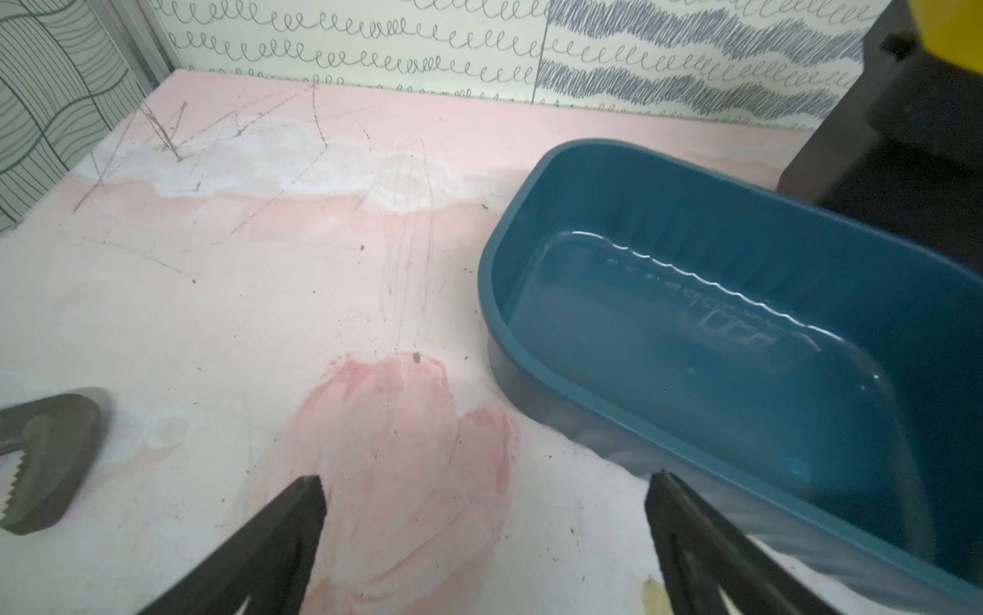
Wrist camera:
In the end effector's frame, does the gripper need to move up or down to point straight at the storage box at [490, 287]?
Up
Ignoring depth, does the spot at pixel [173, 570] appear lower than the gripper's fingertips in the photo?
Yes
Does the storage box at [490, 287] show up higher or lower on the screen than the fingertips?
Higher
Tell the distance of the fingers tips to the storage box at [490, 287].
About 68 mm
